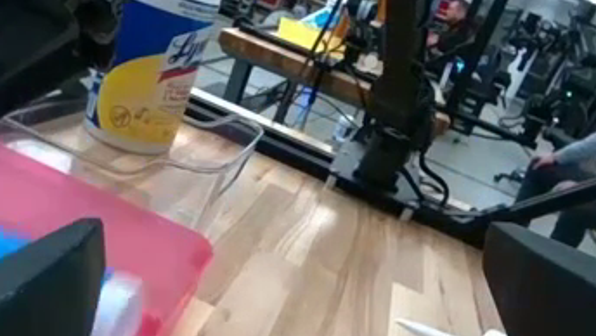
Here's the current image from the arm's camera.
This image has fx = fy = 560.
<question>distance from camera to the wipes canister @ column 158, row 56? Report lengths in inches. Roughly is fine.</question>
<answer>24 inches.</answer>
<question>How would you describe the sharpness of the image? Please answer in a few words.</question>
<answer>Somewhat soft and blurry</answer>
<question>How far back from the lens is the spot at pixel column 115, row 2? Report lengths in inches. Roughly is fine.</question>
<answer>12 inches.</answer>
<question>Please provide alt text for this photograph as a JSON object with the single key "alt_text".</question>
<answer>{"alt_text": "A close view from a gripper showing a clear plastic container, a pink-red object and a Lysol canister on a table, with a busy workspace and people in the background."}</answer>
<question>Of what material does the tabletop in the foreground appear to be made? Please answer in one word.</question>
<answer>Wood</answer>
<question>The spot at pixel column 532, row 137 or the spot at pixel column 357, row 323: which one is nearer the camera?</question>
<answer>The spot at pixel column 357, row 323.</answer>
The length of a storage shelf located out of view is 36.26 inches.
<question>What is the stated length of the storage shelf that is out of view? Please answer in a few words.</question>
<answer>36.26 inches</answer>
